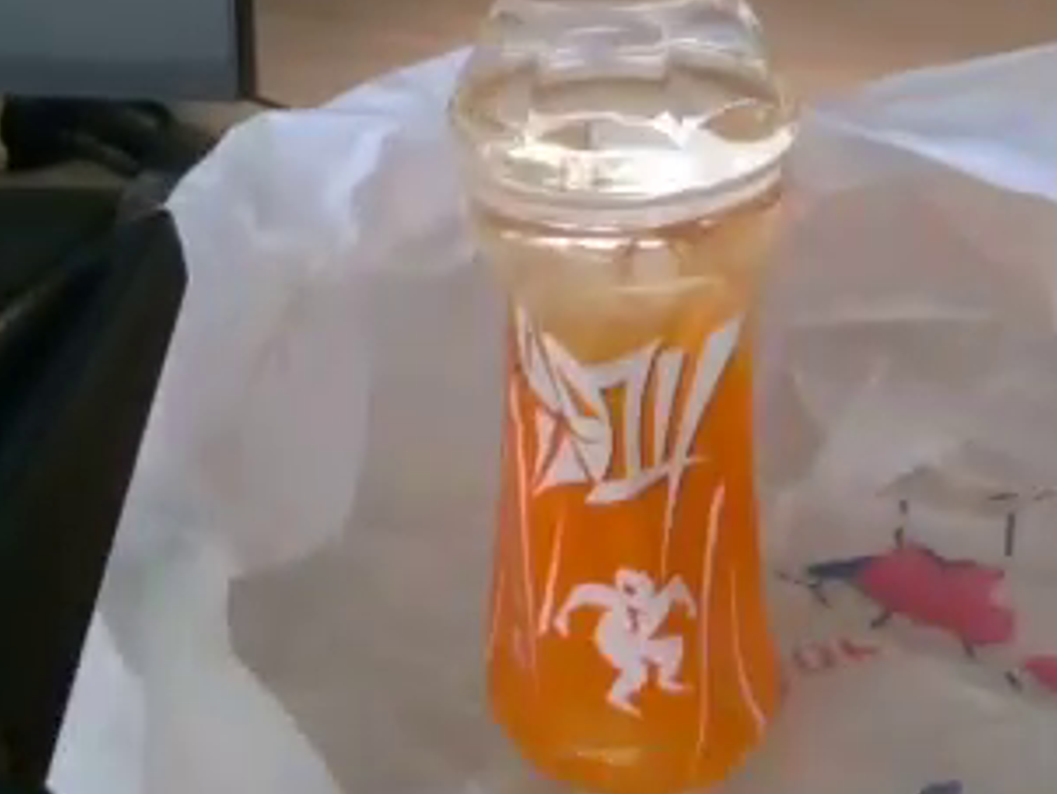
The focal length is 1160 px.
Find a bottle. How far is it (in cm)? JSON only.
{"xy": [621, 113], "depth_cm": 19.9}
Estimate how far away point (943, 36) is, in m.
0.404
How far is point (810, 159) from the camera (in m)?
0.270
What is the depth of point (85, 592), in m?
0.095
